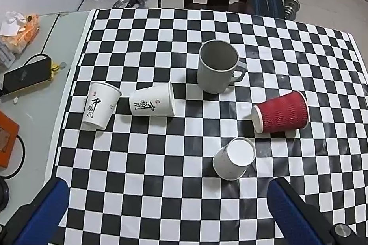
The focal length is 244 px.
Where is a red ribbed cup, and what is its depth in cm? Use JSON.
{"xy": [281, 112], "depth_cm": 44.2}
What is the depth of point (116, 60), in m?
0.587
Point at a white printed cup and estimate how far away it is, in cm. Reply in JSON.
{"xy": [153, 100], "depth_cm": 46.9}
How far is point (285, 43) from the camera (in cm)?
60.7
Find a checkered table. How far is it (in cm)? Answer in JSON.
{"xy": [165, 216], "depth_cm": 42.8}
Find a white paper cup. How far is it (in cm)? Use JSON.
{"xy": [234, 158], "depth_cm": 38.7}
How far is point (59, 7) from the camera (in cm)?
91.6
